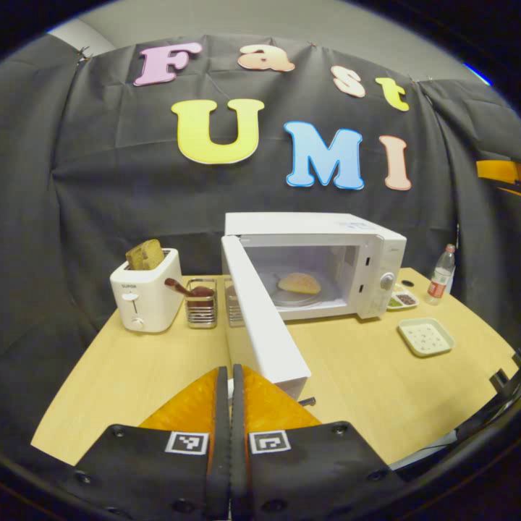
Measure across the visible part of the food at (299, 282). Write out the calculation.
Real size ≈ 11.7 cm
Edge pixels: (280, 280), (320, 285)
Apparent size = √((320 - 280)² + (285 - 280)²) = 40 px
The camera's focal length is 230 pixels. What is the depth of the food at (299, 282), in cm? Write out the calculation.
Distance from the camera = focal length · real size / apparent size = 230 · 11.7 / 40 = 67.3 cm
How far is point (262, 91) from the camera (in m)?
0.659
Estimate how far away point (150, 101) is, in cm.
63.8
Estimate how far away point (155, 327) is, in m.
0.526
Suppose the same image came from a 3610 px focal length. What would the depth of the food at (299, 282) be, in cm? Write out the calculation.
Distance from the camera = focal length · real size / apparent size = 3610 · 11.7 / 40 = 1055.9 cm
